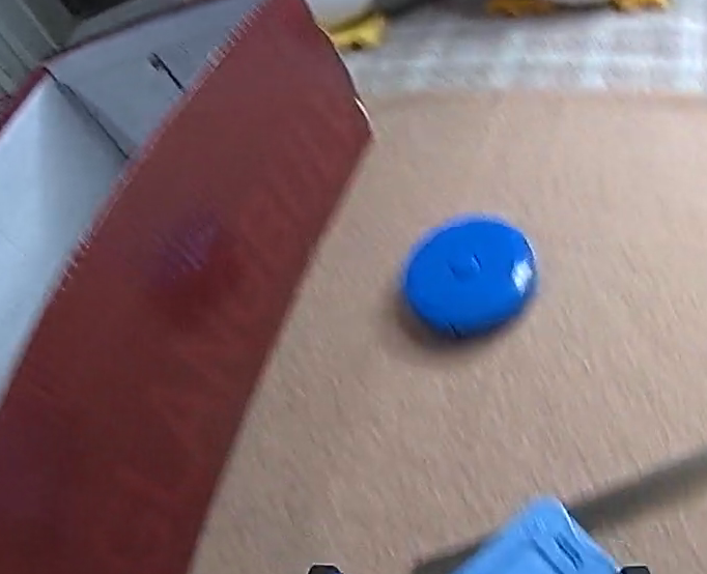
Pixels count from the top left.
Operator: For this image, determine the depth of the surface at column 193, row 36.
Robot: Looks like 29.6 centimeters.
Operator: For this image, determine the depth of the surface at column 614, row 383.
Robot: Looks like 19.8 centimeters.
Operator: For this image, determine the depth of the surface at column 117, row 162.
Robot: Looks like 40.4 centimeters.
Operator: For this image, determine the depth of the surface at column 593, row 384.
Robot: Looks like 20.1 centimeters.
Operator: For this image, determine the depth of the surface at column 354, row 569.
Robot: Looks like 19.7 centimeters.
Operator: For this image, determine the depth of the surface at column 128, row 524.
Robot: Looks like 19.6 centimeters.
